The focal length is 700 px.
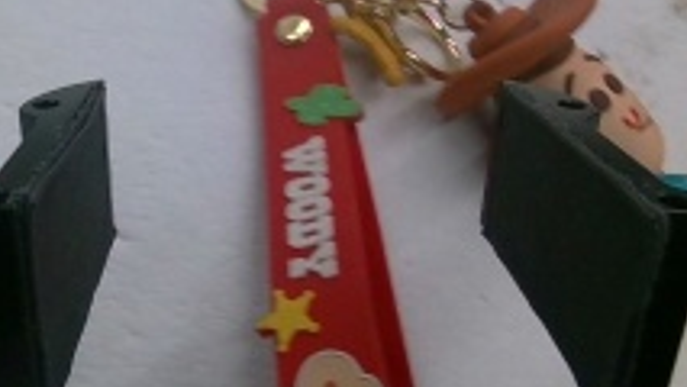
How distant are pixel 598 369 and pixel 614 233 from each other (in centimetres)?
1.6

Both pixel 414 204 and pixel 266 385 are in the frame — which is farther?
pixel 414 204

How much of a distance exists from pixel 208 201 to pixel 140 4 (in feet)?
0.178

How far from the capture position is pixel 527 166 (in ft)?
0.322

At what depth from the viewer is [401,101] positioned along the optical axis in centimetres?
16.4

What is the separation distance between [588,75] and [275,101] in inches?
2.75

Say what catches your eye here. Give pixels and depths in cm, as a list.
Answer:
- red Woody keychain strap (327, 256): 11.4 cm

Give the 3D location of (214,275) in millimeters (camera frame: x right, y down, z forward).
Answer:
(-24, 15, 128)

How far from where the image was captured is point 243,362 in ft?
0.400

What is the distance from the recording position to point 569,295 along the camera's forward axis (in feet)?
0.297

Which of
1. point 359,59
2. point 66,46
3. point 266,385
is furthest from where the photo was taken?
point 359,59

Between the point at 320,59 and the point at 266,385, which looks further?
the point at 320,59

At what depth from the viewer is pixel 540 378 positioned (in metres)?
0.138

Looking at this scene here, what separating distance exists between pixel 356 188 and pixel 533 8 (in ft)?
0.220

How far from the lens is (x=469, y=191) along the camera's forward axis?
15.6cm

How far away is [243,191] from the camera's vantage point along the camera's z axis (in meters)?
0.139

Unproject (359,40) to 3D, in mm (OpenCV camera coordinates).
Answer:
(3, -36, 163)

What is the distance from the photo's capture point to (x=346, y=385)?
101mm
